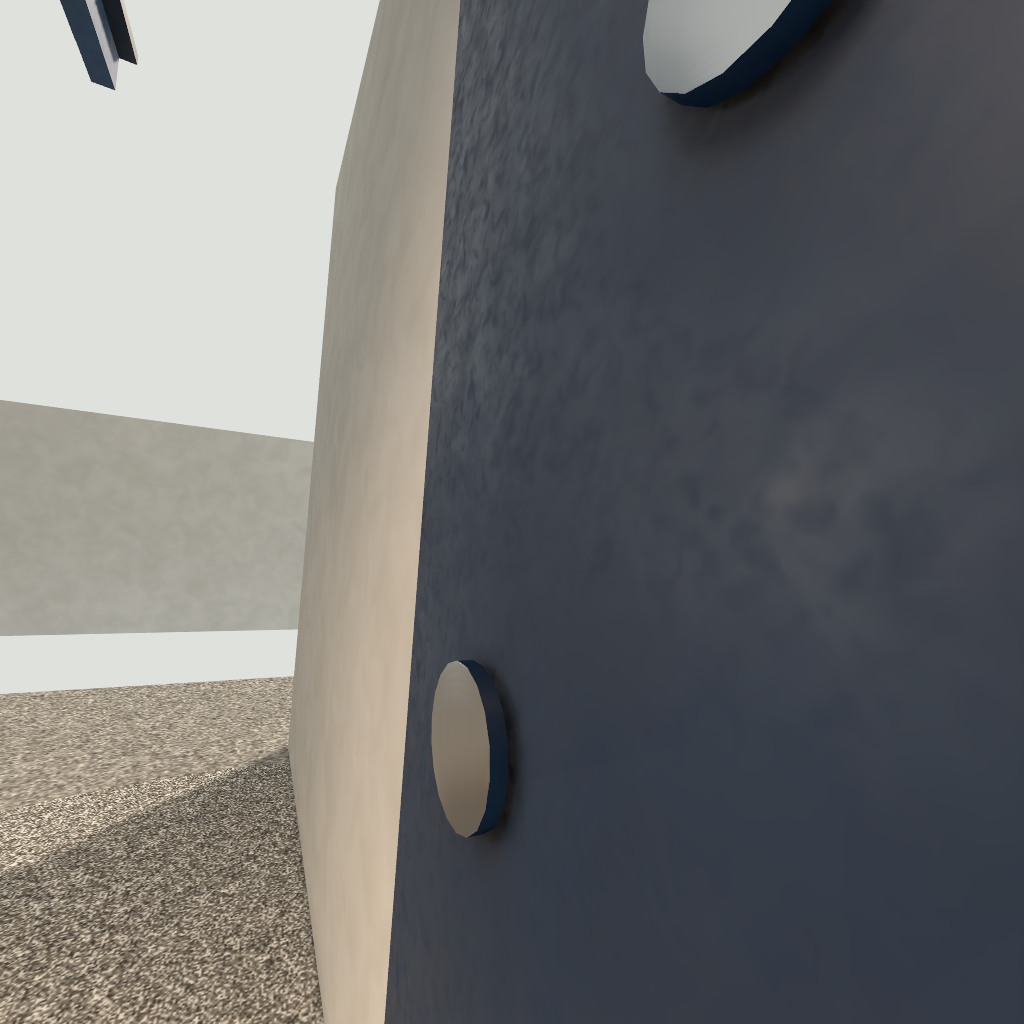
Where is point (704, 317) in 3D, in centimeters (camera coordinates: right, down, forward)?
(12.6, -12.7, 32.8)

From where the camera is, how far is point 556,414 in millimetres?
486

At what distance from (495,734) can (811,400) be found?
0.405 m

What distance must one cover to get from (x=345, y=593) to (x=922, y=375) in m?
2.742

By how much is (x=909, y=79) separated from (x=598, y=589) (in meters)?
0.333

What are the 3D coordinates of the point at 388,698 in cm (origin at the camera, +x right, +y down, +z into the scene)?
(-42.5, 64.2, 172.7)

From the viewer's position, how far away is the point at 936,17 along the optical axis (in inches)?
8.73

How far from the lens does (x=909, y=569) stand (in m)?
0.214

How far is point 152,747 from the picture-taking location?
481.6 cm

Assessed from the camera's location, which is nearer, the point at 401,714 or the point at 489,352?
the point at 489,352

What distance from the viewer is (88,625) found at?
9037 millimetres

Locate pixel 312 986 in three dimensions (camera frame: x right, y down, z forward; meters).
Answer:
(-0.968, 2.302, 2.435)

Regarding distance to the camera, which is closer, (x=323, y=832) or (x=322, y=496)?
(x=323, y=832)

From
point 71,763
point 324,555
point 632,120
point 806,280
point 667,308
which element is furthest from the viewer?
point 71,763

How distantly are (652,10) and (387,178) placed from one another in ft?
8.860

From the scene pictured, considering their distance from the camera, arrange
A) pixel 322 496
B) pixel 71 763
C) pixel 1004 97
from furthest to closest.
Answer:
1. pixel 71 763
2. pixel 322 496
3. pixel 1004 97

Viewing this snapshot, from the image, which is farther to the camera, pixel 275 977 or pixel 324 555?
pixel 324 555

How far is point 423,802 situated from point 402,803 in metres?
0.117

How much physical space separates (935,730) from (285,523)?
450.15 inches

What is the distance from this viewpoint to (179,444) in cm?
970.1

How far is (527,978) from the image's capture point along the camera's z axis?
17.76 inches

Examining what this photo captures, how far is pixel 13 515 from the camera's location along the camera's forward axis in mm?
8605

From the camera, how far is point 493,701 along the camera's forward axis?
519 mm
